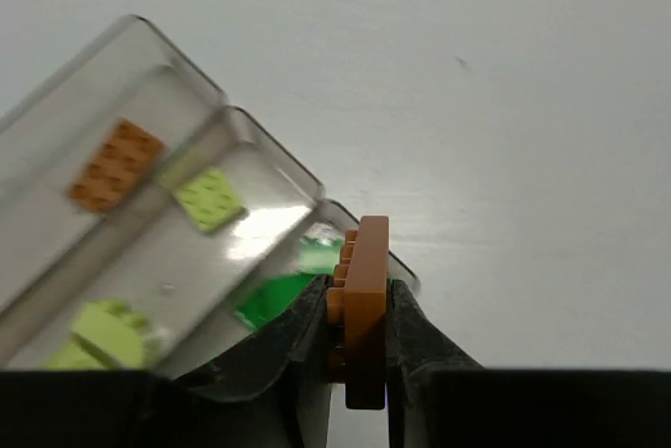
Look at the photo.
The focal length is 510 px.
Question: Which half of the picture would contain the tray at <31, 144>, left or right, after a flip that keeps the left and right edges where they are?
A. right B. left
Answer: B

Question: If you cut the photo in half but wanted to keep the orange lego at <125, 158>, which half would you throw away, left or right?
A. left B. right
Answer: B

